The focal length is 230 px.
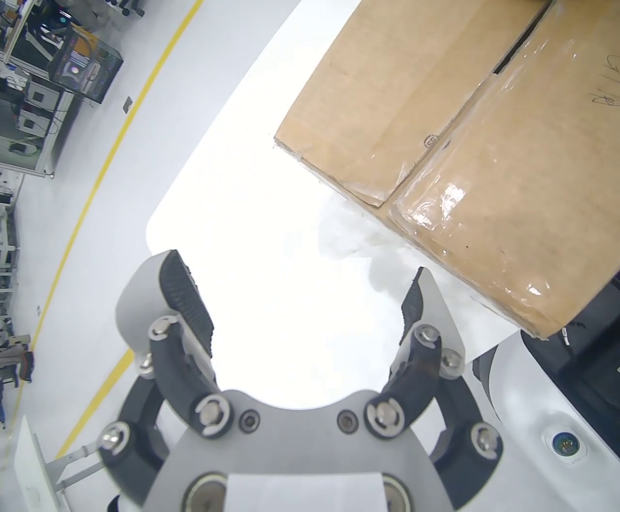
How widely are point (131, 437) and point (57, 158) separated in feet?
12.230

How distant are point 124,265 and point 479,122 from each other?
2.134 metres

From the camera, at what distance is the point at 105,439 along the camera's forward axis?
0.064 m

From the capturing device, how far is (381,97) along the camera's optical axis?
166 millimetres

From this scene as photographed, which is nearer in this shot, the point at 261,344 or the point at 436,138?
the point at 436,138

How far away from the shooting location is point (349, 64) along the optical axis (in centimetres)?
17.7

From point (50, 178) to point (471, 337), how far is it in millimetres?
3922

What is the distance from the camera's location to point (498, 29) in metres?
0.134

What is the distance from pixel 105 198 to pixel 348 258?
7.650 feet

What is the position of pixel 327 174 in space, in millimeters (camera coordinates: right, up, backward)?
(20, 67, -184)

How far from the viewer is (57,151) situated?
2.376 m

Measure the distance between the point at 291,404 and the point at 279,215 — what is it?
31.4 cm

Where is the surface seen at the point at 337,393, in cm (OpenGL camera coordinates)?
(5.3, -20.1, -34.0)

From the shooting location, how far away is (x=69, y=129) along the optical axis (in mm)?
2246

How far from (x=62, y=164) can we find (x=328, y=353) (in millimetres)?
3468

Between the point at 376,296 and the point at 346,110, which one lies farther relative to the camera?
the point at 376,296

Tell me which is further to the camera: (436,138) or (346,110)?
(346,110)

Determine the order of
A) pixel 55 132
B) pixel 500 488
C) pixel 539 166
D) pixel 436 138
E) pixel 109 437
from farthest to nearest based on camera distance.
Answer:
pixel 55 132, pixel 500 488, pixel 436 138, pixel 539 166, pixel 109 437

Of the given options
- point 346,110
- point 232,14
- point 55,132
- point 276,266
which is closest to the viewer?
point 346,110

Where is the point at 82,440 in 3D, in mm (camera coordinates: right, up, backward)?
(-2102, -1738, -1974)

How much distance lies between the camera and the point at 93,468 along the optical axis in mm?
1358

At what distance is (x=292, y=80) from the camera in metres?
0.390

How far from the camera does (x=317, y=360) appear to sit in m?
0.356
